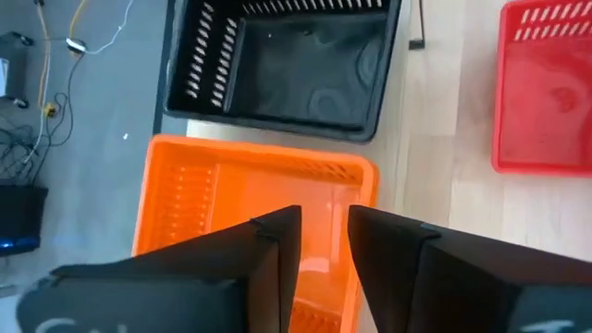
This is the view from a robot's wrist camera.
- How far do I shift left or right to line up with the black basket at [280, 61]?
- Left by 1.4 in.
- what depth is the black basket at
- About 15.7 in.
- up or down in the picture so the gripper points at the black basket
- Up.
